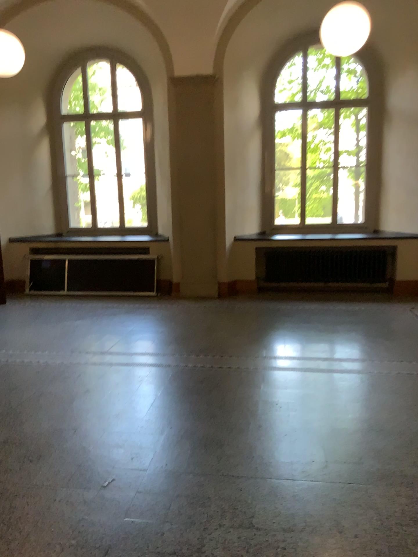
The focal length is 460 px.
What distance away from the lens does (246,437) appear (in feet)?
9.50

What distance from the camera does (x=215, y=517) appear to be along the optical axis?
2178 millimetres

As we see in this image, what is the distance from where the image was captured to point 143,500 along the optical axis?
2309mm

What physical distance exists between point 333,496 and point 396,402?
4.15 ft

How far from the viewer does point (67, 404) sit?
340 centimetres

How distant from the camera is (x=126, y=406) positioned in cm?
336

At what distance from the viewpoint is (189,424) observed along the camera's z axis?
308 centimetres

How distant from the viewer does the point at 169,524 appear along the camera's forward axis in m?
2.14

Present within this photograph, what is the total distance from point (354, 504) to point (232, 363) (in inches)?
81.5

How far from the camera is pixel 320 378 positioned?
381 cm

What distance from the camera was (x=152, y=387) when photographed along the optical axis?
146 inches

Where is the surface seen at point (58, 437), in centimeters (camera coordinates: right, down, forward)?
(-95, 105, 293)

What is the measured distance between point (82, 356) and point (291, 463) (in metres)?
2.50

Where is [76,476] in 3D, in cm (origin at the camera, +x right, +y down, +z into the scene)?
(-72, 111, 251)

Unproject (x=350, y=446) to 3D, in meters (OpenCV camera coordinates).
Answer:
(0.85, 1.03, 2.76)
